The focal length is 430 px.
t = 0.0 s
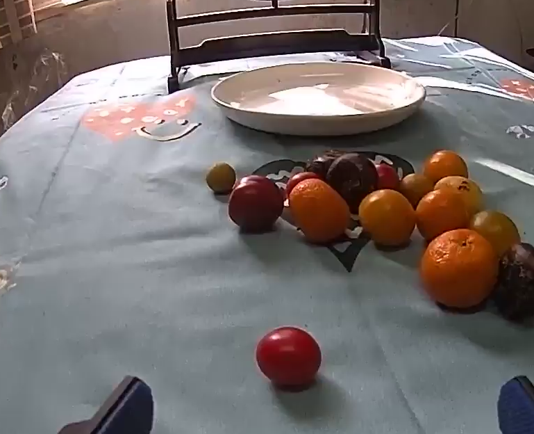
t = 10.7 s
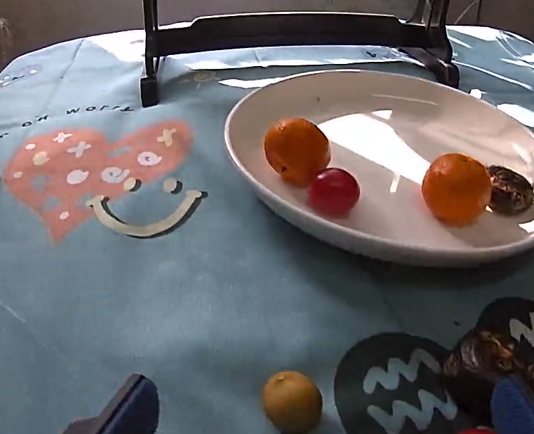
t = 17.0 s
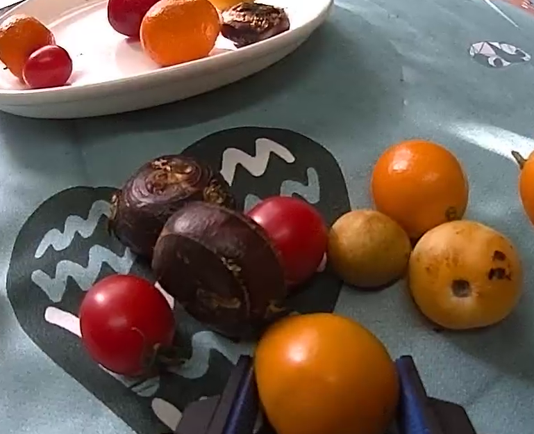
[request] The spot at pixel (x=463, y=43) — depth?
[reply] 27 cm
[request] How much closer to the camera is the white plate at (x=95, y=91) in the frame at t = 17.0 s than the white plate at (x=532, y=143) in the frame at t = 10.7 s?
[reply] 13 cm
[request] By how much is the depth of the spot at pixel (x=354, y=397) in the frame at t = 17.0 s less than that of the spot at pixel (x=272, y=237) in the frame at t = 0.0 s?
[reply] 21 cm
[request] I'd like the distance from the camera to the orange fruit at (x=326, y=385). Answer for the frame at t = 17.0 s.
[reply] 9 cm
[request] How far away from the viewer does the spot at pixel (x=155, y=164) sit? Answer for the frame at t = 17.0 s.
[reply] 16 cm
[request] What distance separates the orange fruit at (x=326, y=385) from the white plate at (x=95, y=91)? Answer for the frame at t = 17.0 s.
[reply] 15 cm
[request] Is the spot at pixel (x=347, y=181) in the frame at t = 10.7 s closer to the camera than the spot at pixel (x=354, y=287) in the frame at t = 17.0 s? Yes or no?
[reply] No
